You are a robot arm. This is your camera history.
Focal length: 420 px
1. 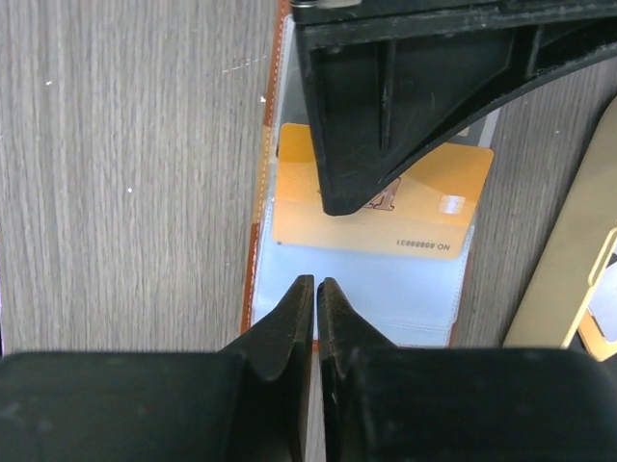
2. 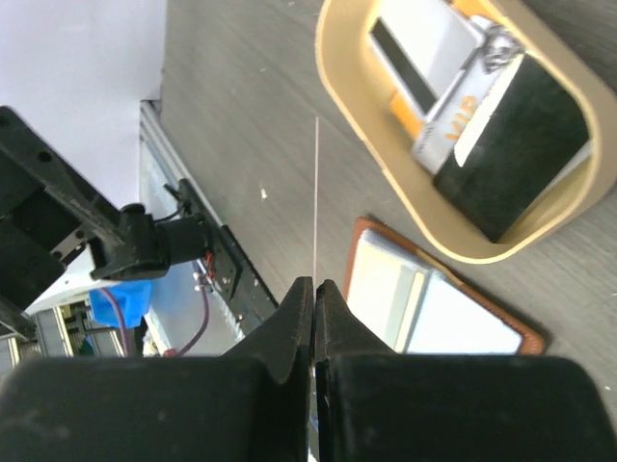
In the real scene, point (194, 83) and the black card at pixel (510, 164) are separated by 45.6 centimetres, point to point.
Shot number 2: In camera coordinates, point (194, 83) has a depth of 55.3 centimetres.
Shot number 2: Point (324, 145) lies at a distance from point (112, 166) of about 60.0 centimetres.
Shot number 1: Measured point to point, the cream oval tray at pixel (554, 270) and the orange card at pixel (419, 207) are 7.0 centimetres apart.
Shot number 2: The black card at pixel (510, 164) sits 20.9 centimetres from the camera.
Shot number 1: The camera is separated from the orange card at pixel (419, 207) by 17.6 centimetres.
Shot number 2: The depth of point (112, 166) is 81.1 centimetres.
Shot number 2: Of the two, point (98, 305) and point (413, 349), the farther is point (98, 305).
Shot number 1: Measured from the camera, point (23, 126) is 17.8 centimetres away.
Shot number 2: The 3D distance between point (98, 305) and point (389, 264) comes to 86.4 centimetres.
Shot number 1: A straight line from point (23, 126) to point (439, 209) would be 17.9 centimetres long.
